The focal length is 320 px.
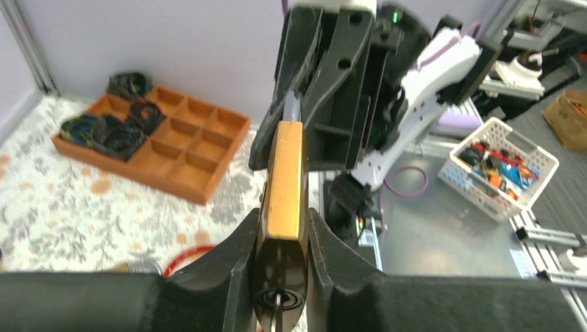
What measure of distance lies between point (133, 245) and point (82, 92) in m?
0.514

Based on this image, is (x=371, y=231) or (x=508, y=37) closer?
(x=371, y=231)

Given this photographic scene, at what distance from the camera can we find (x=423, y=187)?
827 millimetres

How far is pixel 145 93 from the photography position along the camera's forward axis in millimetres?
760

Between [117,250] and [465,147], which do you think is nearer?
[117,250]

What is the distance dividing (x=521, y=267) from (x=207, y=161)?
754 mm

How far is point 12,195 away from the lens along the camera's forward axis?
59.3cm

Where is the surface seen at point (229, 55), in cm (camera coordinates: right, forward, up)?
(-15.6, 76.2, 26.7)

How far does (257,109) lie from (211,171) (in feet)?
0.856

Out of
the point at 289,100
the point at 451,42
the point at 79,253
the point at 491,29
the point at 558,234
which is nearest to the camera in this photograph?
the point at 289,100

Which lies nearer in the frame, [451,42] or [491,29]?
[451,42]

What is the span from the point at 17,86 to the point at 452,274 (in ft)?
3.540

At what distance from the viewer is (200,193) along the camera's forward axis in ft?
2.083

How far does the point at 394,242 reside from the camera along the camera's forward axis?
0.701 metres

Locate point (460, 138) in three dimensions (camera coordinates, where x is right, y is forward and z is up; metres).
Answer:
(0.528, 1.005, 0.087)

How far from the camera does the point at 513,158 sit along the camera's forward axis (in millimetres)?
933

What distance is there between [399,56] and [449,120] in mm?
816

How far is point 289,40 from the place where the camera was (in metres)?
0.199

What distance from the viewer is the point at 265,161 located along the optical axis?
0.490ft

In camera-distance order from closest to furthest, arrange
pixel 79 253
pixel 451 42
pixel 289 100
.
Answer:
pixel 289 100
pixel 451 42
pixel 79 253

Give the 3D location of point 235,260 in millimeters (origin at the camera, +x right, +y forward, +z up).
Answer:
(-15, 83, -25)

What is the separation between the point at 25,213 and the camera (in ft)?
1.885

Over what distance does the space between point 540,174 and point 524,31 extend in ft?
1.284
